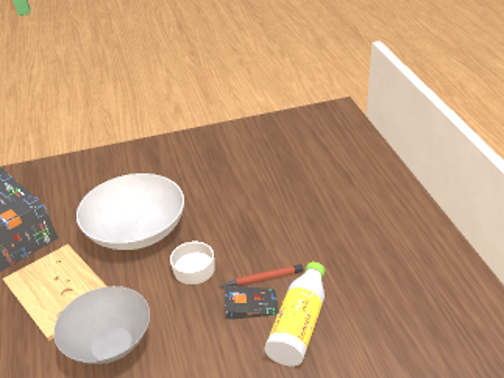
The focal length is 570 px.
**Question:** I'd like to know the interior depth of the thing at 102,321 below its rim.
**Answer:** 2 inches.

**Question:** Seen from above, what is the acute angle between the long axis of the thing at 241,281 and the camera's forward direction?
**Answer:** 81°.

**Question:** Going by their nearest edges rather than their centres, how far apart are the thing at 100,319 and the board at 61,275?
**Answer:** 1 inch.

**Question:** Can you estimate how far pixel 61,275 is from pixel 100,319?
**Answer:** 5 inches.

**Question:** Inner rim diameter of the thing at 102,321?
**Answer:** 5 inches.

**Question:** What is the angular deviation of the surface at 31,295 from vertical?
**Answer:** 90°.

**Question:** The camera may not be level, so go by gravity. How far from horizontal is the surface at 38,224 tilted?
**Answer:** 90°.

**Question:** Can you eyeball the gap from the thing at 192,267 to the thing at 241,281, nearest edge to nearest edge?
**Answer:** 1 inch.

